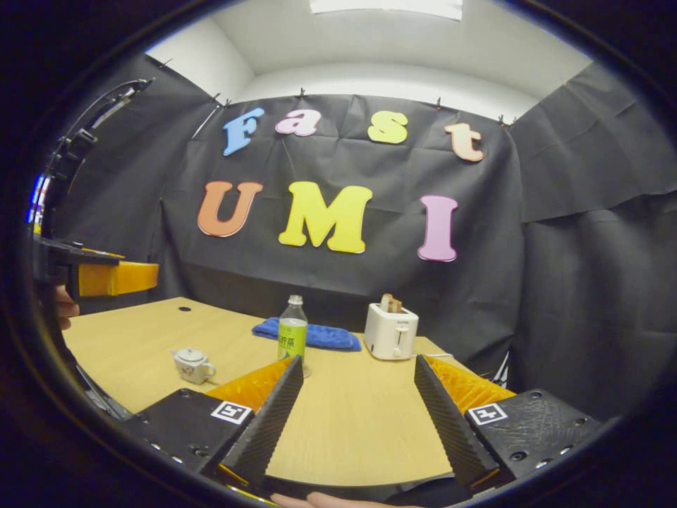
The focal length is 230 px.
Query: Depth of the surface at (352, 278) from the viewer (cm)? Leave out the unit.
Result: 89.2
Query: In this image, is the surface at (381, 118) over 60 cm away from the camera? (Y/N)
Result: Y
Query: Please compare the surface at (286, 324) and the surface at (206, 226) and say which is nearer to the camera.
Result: surface at (286, 324)
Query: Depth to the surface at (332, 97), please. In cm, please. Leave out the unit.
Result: 107.5
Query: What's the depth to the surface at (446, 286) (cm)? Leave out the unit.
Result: 83.6
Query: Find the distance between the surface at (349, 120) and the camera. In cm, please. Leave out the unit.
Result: 102.7
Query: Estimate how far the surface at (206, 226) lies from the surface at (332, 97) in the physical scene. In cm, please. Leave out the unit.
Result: 111.4
